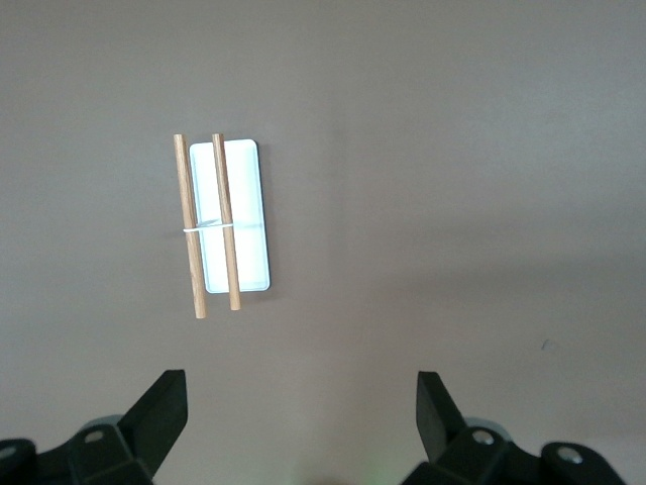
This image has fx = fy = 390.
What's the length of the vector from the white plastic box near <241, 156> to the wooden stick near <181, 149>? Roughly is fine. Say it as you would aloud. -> One hundred thirty-seven millimetres
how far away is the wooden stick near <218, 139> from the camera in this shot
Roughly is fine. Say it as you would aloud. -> Five hundred eleven millimetres
